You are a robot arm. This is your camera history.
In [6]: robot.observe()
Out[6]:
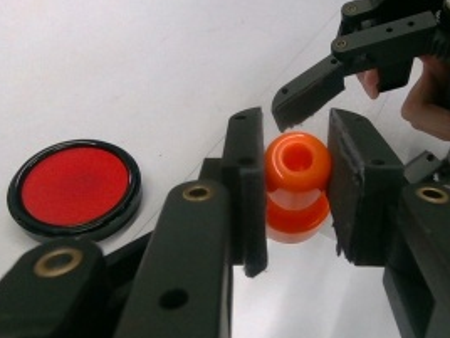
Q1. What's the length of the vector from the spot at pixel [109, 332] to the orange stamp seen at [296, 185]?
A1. About 58 mm.

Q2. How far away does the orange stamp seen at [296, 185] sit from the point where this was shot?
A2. About 100 mm.

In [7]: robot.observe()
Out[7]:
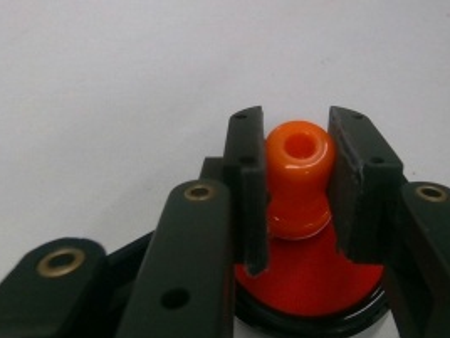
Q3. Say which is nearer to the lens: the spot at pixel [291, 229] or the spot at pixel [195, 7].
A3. The spot at pixel [291, 229].

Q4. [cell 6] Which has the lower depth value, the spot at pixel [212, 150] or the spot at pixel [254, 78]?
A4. The spot at pixel [212, 150].

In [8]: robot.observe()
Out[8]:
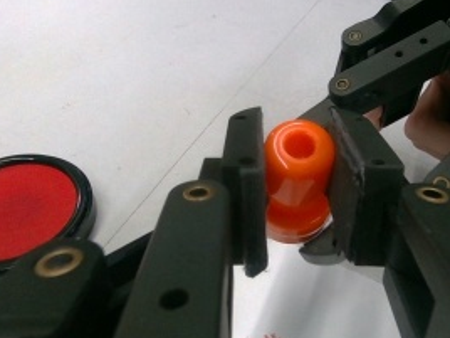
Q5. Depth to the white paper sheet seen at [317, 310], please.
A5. About 169 mm.

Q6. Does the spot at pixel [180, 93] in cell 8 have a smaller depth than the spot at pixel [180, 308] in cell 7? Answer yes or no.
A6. No.

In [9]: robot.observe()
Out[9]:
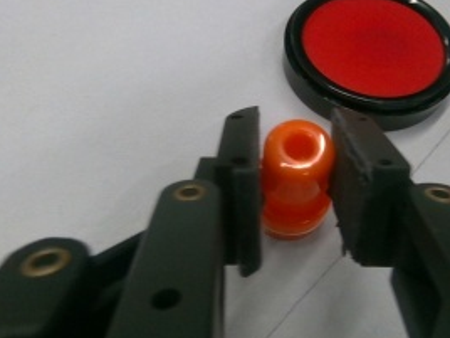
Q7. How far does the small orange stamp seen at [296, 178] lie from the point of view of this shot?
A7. About 84 mm.

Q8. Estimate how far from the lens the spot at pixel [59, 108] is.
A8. About 143 mm.

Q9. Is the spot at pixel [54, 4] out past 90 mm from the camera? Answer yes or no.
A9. Yes.

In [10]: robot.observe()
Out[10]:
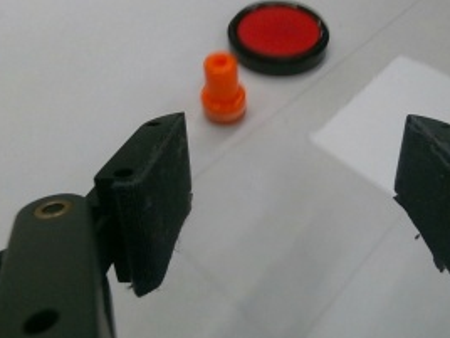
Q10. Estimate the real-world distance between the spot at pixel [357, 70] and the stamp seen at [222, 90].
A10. About 99 mm.

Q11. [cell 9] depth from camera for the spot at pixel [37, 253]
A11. About 63 mm.

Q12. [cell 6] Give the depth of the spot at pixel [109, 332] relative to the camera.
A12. About 65 mm.

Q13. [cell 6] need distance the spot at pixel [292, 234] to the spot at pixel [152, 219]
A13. About 128 mm.

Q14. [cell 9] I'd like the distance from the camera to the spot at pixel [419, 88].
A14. About 123 mm.

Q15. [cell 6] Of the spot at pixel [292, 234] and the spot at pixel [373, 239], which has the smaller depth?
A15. The spot at pixel [373, 239].

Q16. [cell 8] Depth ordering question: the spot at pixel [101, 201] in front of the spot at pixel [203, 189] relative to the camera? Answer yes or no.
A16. No.

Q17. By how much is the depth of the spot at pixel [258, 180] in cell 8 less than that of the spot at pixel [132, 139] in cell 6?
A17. 179 mm.

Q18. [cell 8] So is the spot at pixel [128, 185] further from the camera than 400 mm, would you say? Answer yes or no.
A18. No.

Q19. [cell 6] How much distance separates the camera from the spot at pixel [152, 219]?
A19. About 220 mm.

